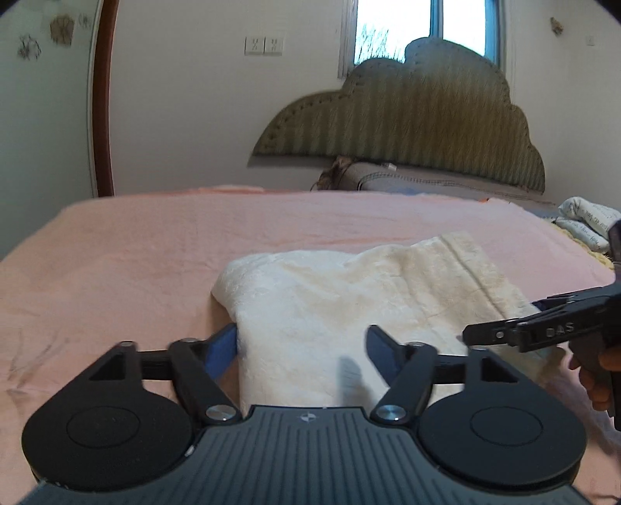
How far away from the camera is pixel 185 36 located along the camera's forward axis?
3.168 ft

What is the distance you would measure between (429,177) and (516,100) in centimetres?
109.8

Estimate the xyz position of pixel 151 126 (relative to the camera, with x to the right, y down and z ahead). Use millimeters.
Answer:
(-759, -666, 1146)

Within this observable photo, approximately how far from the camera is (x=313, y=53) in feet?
3.703

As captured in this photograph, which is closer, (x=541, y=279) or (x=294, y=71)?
(x=541, y=279)

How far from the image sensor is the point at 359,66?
3.788ft

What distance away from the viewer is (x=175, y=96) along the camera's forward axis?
43.46 inches

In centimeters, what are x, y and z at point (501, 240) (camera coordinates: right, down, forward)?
(38.3, -4.8, 48.7)

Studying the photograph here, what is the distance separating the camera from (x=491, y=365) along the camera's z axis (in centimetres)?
7.7

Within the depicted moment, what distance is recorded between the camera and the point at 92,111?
96.9 cm

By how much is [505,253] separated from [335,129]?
1.078 meters

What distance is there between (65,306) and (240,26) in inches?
55.19

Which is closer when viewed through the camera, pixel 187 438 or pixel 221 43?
pixel 187 438

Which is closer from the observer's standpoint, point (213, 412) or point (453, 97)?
point (213, 412)

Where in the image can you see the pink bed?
(136, 264)

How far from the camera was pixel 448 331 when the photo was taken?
0.209 metres

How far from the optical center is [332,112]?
124.1 cm

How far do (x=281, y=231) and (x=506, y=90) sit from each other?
1929mm
